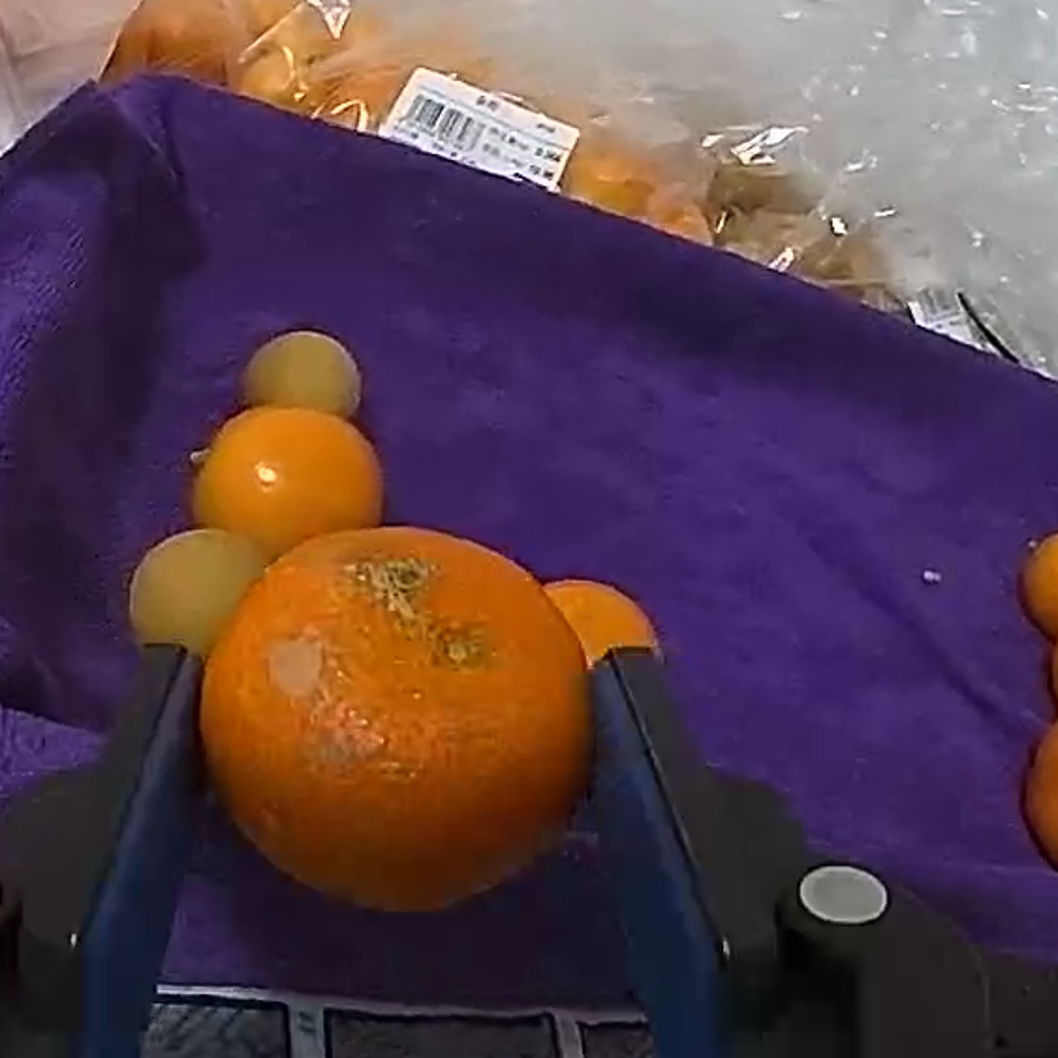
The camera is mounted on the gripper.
Between the purple towel and the round orange fruit seen at [397, 701], the one closer to the camera is the round orange fruit.
The breadth of the round orange fruit seen at [397, 701] is about 38 millimetres.
The direct distance between the round orange fruit seen at [397, 701] and the purple towel seen at [814, 489] works out to 229 millimetres.
